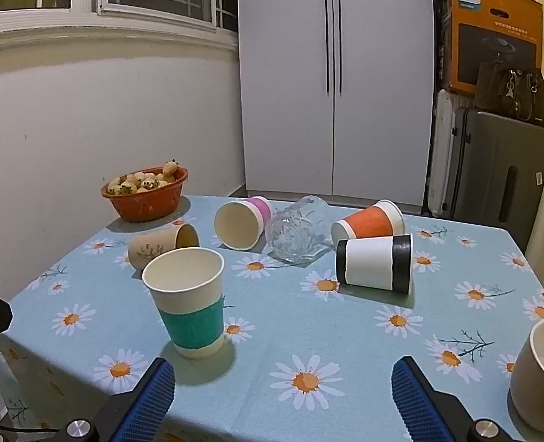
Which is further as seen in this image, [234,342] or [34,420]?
[34,420]

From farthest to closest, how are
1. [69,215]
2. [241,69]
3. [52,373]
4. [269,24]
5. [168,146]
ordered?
[241,69] → [269,24] → [168,146] → [69,215] → [52,373]

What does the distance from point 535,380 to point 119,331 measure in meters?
0.419

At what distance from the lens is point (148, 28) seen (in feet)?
3.167

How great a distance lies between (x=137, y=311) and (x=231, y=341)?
133 mm

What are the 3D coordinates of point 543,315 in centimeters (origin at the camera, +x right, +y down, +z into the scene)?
(36.1, 10.6, 31.1)

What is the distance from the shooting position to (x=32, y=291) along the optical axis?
41.1 centimetres

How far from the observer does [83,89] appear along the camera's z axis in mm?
783

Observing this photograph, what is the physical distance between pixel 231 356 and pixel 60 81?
0.844 meters

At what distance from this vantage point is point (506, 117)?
0.930 m

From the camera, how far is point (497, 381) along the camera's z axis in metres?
0.235

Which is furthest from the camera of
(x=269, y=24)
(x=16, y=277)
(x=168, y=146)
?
(x=269, y=24)

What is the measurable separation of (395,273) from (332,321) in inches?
3.58

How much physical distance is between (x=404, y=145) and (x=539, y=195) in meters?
0.751

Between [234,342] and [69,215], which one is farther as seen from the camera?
[69,215]

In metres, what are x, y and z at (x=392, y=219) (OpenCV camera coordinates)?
(0.170, -0.006, 0.447)

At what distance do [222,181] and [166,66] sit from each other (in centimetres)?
72.2

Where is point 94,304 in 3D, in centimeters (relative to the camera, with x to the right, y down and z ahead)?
(-23.8, 10.2, 38.3)

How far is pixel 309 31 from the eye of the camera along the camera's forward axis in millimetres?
1485

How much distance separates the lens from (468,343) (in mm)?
289

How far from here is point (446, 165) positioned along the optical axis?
1.358 m

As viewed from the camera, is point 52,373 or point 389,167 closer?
point 52,373

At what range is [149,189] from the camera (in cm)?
61.0
